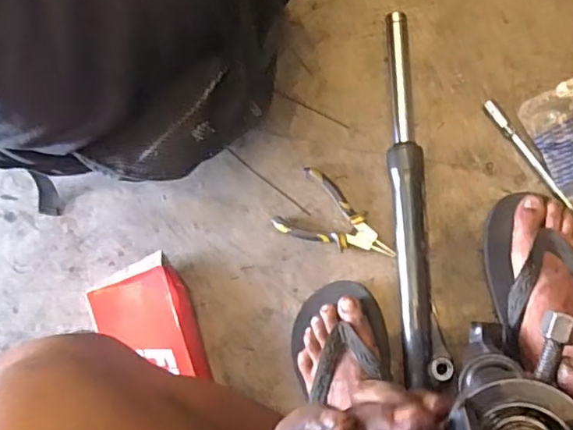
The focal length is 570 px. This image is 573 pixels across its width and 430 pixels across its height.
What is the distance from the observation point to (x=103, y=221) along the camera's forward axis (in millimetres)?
765

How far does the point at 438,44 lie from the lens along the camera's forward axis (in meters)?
0.678

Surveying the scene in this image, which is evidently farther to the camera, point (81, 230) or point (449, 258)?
point (81, 230)

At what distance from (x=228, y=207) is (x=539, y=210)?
0.366m

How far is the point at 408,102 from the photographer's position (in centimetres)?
68.3

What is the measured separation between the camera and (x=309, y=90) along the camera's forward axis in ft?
2.337

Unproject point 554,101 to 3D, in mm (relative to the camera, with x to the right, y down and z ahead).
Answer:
(307, -127, 624)

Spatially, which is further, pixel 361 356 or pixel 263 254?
pixel 263 254

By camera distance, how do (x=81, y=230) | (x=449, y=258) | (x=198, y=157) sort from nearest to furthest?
(x=198, y=157)
(x=449, y=258)
(x=81, y=230)

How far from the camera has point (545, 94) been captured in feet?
2.053

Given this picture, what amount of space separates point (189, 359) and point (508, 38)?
52.8 cm

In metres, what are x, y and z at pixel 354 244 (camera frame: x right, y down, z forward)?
(0.082, 0.036, 0.659)

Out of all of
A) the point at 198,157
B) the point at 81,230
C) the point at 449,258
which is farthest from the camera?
the point at 81,230

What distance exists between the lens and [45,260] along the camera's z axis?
2.533ft

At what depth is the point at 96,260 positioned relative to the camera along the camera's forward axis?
0.758 meters

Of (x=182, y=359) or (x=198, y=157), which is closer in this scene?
(x=198, y=157)

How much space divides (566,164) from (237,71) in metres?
0.370

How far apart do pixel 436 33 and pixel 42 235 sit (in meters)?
0.558

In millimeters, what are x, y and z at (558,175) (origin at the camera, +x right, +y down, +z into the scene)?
(306, -43, 610)

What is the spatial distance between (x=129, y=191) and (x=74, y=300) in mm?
153

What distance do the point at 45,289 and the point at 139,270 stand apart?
0.482ft

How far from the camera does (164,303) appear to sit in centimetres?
67.4

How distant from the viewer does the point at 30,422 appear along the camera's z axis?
0.241 metres
